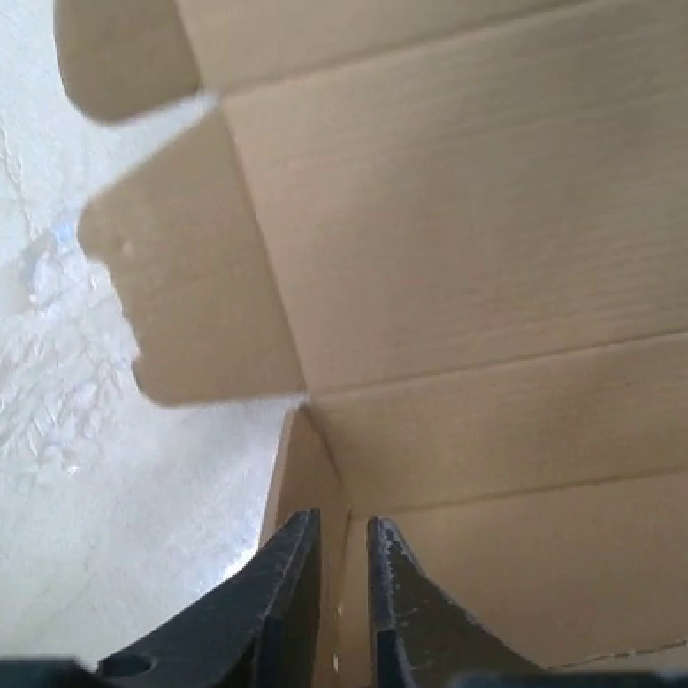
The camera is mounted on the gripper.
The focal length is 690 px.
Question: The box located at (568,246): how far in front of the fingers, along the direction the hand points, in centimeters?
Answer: 7.9

